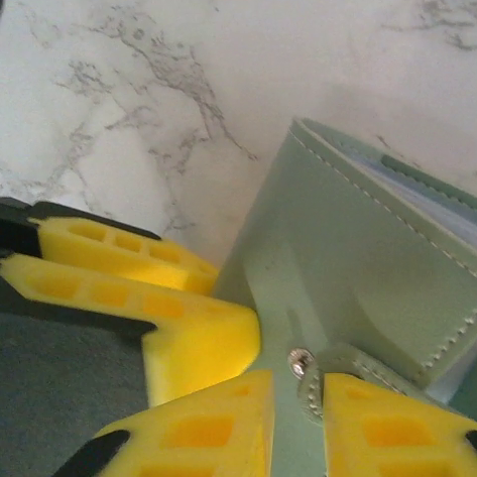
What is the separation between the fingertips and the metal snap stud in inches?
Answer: around 0.6 in
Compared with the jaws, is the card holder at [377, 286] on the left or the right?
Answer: right
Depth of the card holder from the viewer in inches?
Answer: around 3.6 in
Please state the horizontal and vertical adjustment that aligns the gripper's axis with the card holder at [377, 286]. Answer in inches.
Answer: right: 0.7 in / up: 0.9 in
